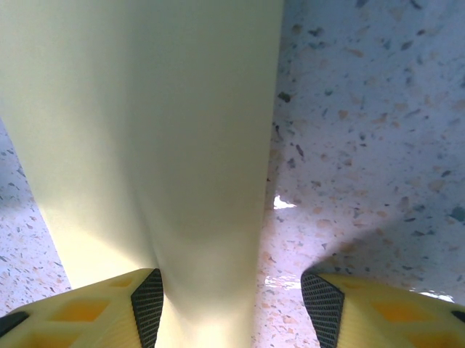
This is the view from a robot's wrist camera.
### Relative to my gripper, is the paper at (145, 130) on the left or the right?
Left

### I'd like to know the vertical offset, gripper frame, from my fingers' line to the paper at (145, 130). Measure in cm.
Up by 4.9 cm

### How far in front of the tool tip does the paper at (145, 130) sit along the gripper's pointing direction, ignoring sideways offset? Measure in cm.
Around 0.8 cm

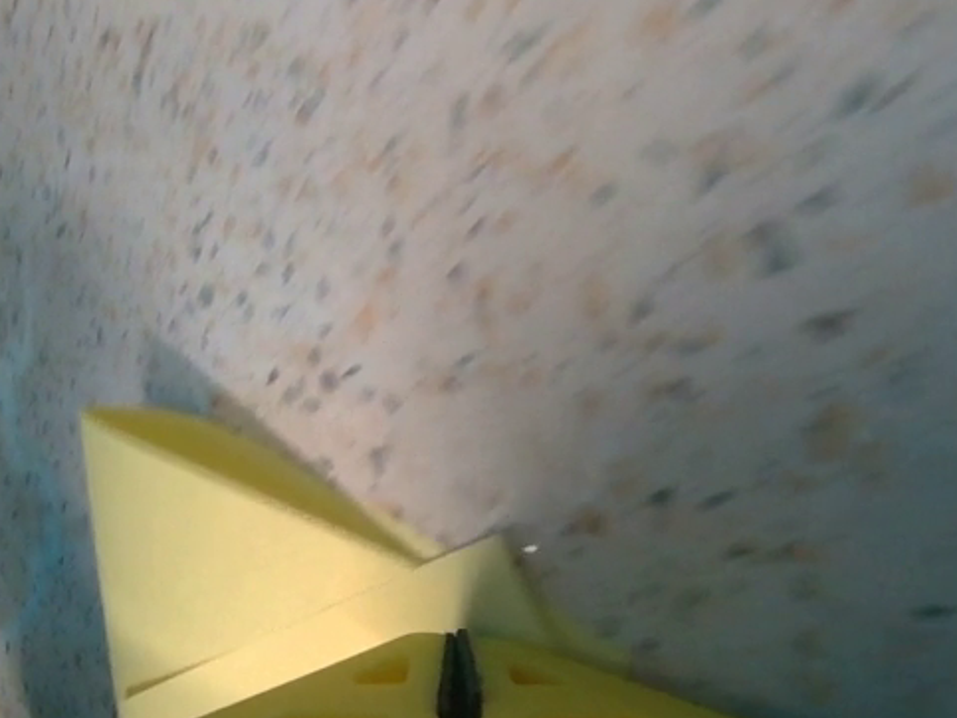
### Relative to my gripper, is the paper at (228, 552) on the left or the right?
Left

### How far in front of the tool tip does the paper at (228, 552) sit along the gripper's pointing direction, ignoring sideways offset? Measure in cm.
Around 2.5 cm

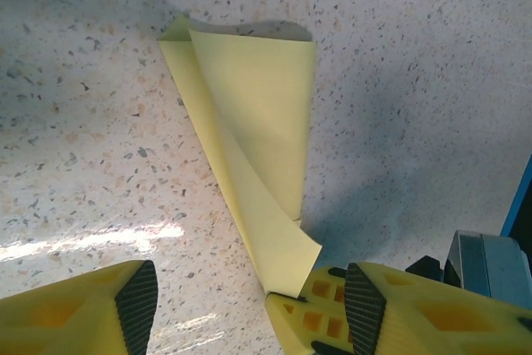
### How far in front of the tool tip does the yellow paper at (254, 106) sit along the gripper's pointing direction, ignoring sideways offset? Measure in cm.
Around 9.1 cm

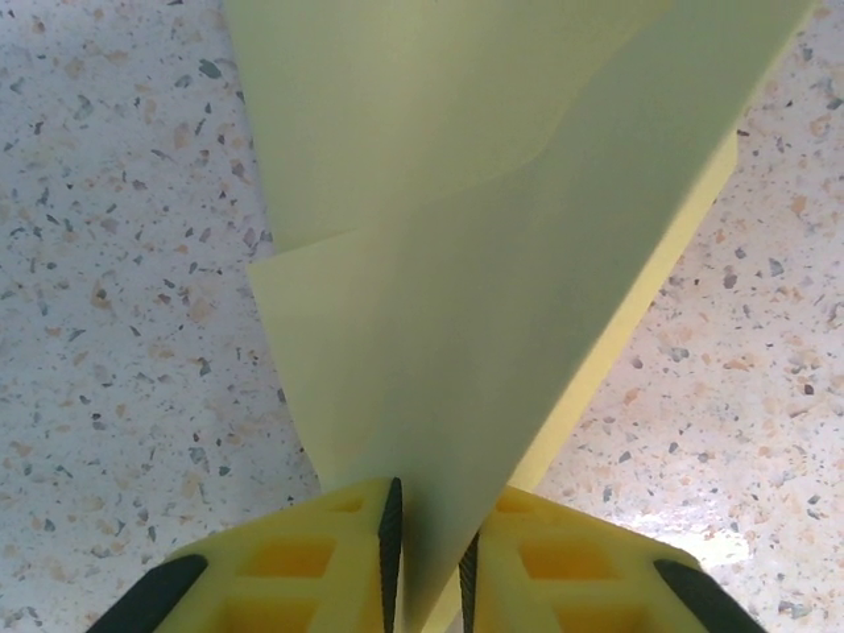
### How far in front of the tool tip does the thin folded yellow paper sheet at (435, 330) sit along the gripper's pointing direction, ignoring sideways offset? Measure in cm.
Around 2.2 cm

